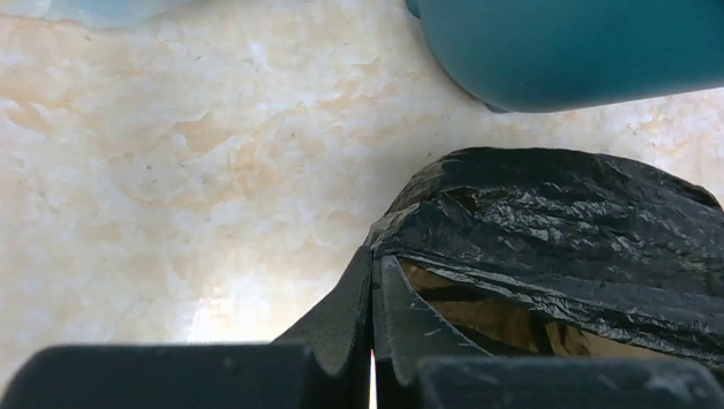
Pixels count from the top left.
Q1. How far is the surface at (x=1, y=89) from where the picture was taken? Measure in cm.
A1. 33.8 cm

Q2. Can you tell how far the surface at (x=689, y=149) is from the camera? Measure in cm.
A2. 54.7 cm

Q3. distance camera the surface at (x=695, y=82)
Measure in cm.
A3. 26.1 cm

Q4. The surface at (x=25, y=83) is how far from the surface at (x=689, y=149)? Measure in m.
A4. 0.634 m

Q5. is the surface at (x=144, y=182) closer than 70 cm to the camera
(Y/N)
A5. Y

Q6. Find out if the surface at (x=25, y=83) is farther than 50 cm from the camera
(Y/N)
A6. N

